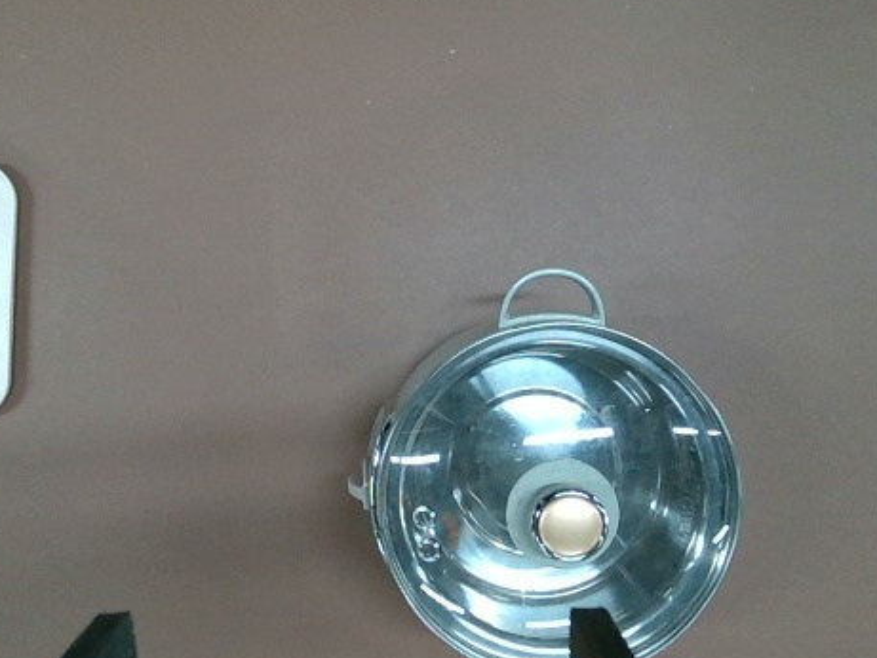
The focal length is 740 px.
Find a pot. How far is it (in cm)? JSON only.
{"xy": [552, 474], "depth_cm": 45.6}
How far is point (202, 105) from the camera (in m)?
0.622
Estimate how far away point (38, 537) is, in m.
0.641
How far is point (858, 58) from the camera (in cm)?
59.9
